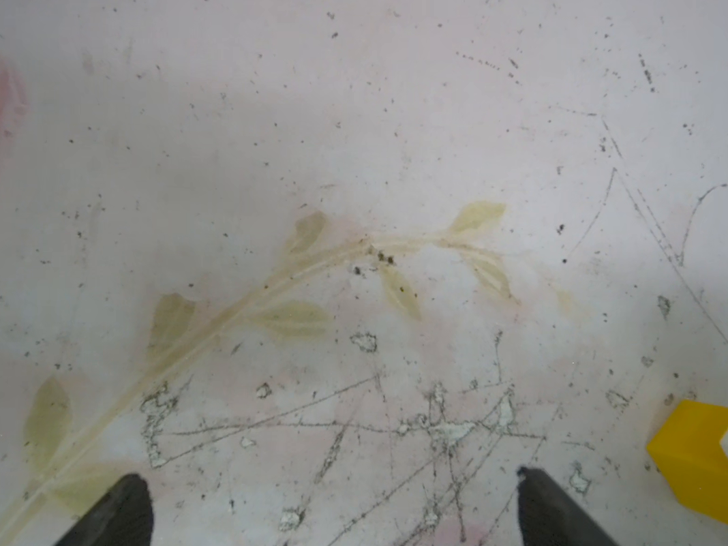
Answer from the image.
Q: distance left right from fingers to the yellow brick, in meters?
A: Right: 0.15m.
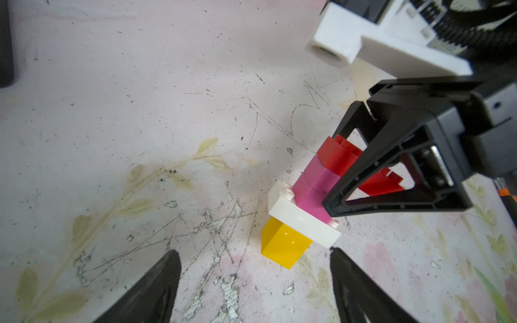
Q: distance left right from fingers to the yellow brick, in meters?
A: Right: 0.03m.
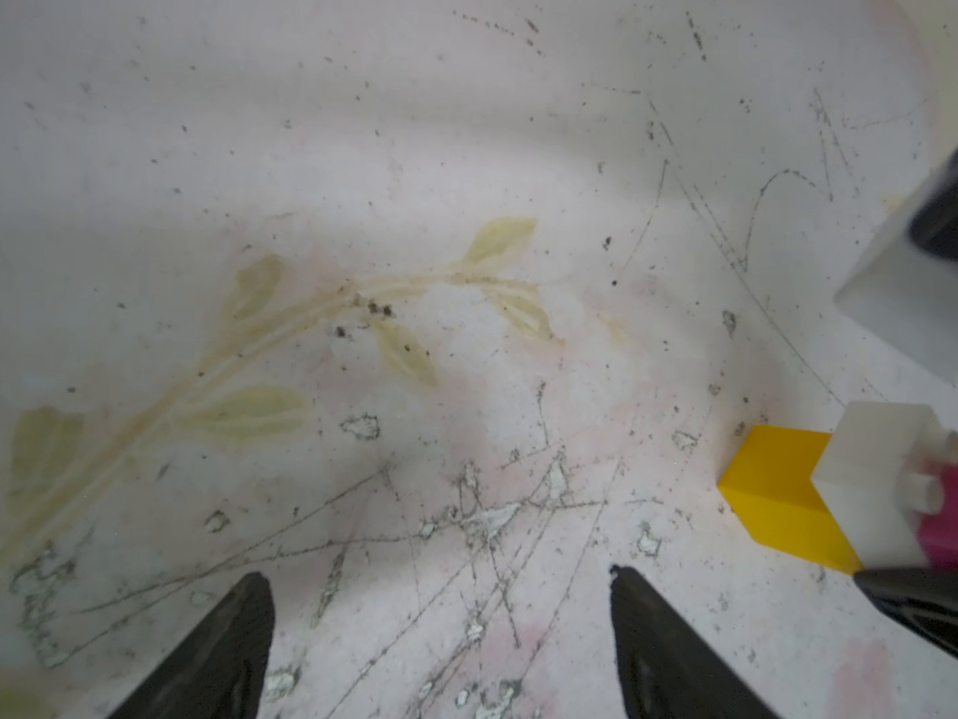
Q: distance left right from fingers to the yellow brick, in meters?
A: Right: 0.11m.
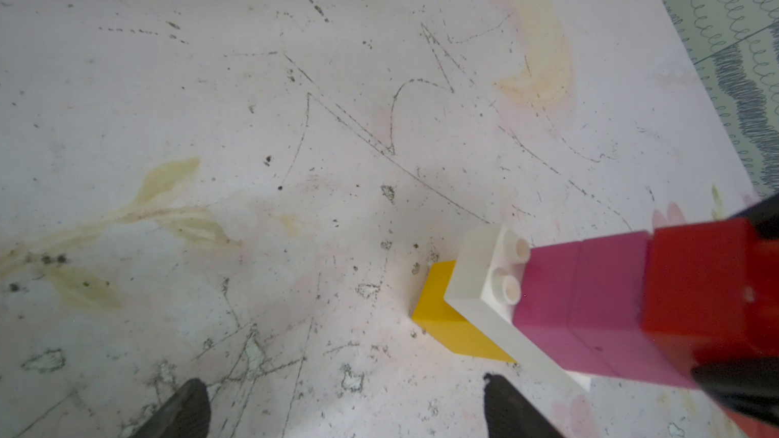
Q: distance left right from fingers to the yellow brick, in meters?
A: Right: 0.04m.
